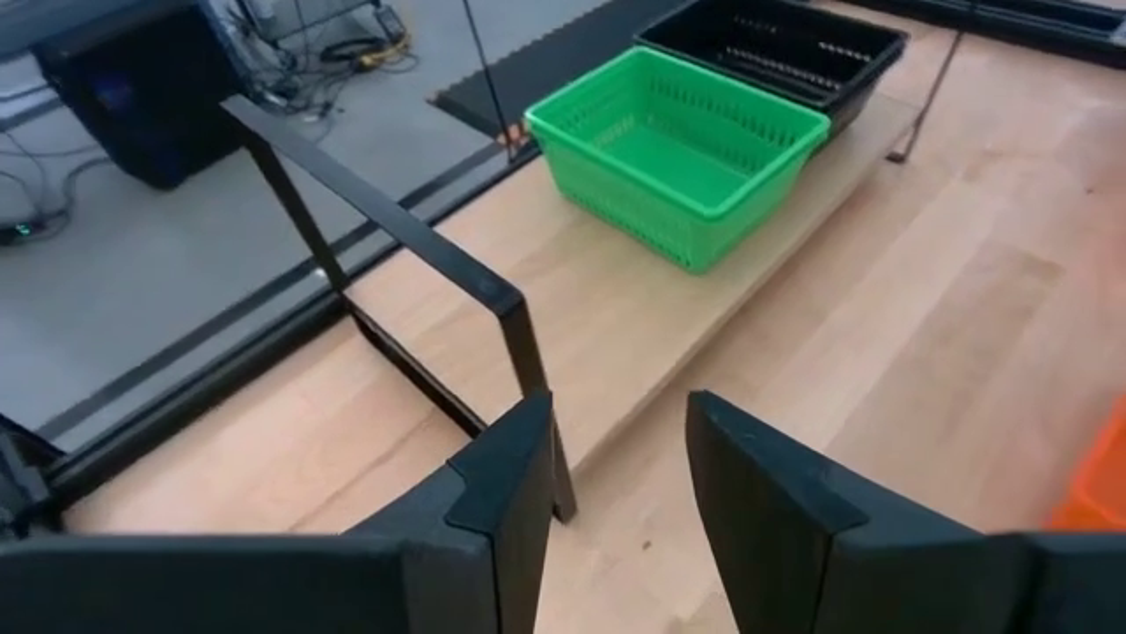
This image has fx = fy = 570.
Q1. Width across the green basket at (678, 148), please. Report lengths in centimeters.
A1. I'd put it at 15.4 centimeters.

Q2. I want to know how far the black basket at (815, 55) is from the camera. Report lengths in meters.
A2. The camera is 0.430 meters from the black basket at (815, 55).

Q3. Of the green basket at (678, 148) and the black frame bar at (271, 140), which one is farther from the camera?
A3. The green basket is deeper.

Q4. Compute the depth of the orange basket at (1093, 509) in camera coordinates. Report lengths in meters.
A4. It's 0.234 meters away.

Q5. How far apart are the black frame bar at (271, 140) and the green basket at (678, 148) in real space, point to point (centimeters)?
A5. About 27.6 centimeters apart.

